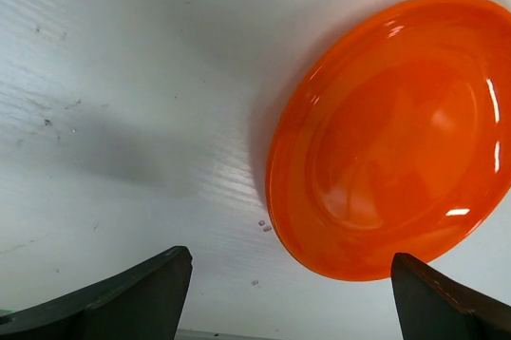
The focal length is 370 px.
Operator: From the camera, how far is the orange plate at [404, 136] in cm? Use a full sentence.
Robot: The distance from the camera to the orange plate at [404, 136] is 18.5 cm.
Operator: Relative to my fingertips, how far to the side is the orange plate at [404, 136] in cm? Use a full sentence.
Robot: The side-to-side move that centers the gripper on the orange plate at [404, 136] is 5.5 cm right.
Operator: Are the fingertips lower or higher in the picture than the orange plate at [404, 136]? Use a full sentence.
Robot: In the picture, the fingertips appear lower than the orange plate at [404, 136].
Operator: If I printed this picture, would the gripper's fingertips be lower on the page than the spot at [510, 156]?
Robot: Yes.
